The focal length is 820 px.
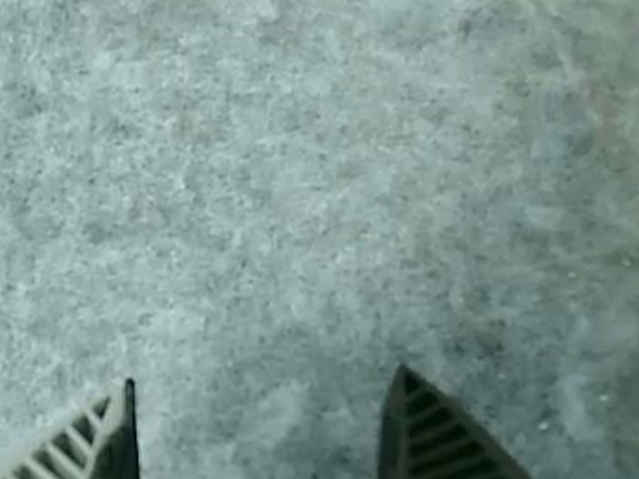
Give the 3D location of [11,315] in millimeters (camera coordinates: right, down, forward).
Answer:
(-56, 14, 144)

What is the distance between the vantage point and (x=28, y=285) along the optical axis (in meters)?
0.145

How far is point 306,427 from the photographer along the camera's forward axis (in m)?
0.134

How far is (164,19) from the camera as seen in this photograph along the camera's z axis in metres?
0.155

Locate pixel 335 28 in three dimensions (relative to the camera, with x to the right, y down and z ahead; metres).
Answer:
(0.003, -0.038, 0.151)

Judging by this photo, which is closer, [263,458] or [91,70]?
[263,458]

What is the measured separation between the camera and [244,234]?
143 mm

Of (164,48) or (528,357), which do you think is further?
(164,48)

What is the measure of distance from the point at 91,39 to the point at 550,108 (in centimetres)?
8.4

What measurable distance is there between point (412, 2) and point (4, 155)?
0.262 feet

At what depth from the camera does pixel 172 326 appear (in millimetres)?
140

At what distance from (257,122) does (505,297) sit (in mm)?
52

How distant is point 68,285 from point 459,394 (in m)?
0.070

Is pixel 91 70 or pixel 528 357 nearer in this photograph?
pixel 528 357

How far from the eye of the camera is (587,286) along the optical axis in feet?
0.443

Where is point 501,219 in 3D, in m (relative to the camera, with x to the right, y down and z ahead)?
(0.029, -0.003, 0.139)

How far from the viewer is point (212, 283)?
14.1 cm

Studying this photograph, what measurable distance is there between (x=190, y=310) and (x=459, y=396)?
0.047 metres

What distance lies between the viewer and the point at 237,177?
146 millimetres

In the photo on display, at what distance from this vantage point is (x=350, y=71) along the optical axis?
0.149 metres
